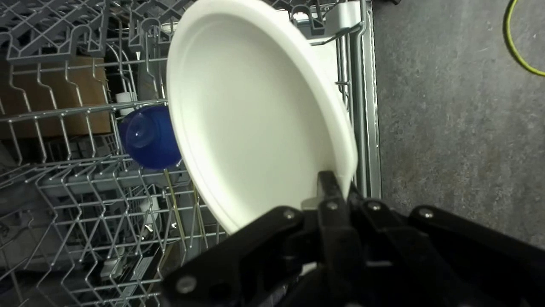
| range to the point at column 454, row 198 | 1.170 metres. |
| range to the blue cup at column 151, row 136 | 0.366 metres. |
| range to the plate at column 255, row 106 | 0.202 metres. |
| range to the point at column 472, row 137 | 1.125 metres. |
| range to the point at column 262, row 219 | 0.117 metres. |
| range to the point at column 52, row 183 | 0.450 metres. |
